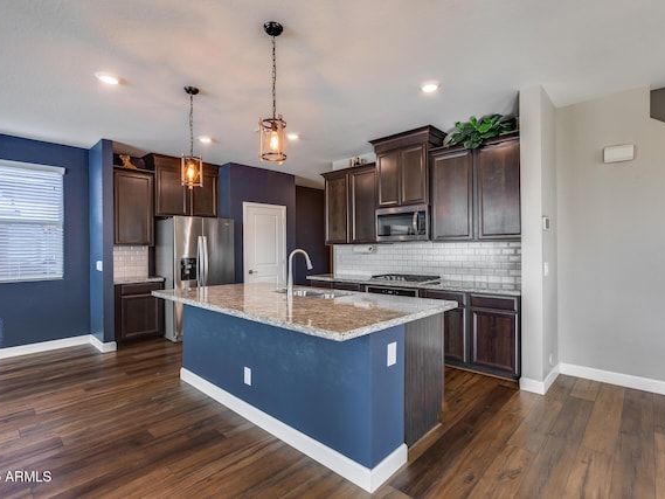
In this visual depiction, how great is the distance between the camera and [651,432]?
2352mm

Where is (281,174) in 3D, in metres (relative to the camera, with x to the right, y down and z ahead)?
(-0.90, -1.33, 6.43)

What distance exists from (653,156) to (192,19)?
3.68 m

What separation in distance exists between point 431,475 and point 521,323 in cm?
177

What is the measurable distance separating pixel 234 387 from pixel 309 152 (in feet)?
11.1

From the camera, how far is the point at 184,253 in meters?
5.05

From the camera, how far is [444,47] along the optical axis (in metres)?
2.43

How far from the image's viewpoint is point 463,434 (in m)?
2.40

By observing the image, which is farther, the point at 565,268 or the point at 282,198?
the point at 282,198

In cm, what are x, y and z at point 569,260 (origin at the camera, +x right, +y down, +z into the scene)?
(230, 10, 342)

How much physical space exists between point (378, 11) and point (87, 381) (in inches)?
156

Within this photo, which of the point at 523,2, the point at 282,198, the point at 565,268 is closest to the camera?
the point at 523,2

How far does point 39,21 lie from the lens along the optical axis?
7.18 ft

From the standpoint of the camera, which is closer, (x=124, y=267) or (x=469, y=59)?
(x=469, y=59)

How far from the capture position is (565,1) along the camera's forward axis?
1.96 meters

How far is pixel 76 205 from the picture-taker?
4.82 metres

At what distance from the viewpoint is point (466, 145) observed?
3626mm

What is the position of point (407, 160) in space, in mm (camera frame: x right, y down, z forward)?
(886, -1048, 4230)

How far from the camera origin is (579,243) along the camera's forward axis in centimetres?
337

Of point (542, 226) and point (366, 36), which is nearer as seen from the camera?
point (366, 36)

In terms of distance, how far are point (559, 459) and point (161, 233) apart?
5.13 meters

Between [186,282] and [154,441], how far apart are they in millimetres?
2896

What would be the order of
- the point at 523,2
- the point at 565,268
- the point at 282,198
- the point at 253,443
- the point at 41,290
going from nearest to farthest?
the point at 523,2 → the point at 253,443 → the point at 565,268 → the point at 41,290 → the point at 282,198
